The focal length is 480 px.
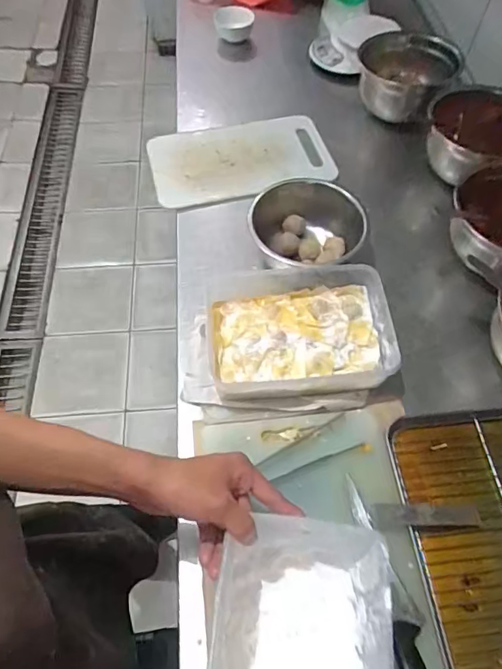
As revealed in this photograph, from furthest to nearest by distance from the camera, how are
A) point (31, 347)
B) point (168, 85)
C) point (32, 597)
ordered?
point (168, 85)
point (31, 347)
point (32, 597)

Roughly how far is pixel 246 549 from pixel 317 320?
31.3 cm

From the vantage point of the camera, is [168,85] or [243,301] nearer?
[243,301]

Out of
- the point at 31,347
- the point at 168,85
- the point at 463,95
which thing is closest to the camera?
the point at 463,95

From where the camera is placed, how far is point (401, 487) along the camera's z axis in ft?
1.906

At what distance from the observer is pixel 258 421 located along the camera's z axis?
0.615 metres

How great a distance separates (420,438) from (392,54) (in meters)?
0.741

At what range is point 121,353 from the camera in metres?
1.664

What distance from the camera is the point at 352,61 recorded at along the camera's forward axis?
1.019 m

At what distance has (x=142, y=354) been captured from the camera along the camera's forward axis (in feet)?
5.434

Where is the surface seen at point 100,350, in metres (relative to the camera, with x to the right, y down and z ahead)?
(-0.522, 0.056, 1.664)

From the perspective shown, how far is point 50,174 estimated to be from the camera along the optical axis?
207.8 centimetres

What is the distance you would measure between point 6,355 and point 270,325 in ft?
4.373

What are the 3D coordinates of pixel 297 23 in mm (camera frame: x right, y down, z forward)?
(106, -705, 1085)

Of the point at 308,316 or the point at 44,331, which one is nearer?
the point at 308,316

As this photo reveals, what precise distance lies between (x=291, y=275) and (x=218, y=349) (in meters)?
0.145

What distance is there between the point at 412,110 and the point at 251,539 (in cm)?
81.9

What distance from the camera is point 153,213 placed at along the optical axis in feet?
6.408

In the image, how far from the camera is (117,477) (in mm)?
392

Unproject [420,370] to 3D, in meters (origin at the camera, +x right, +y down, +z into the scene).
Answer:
(0.247, 0.052, 0.697)

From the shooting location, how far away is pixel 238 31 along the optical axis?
107.1cm

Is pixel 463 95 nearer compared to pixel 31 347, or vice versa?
pixel 463 95

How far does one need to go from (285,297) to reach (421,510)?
324mm
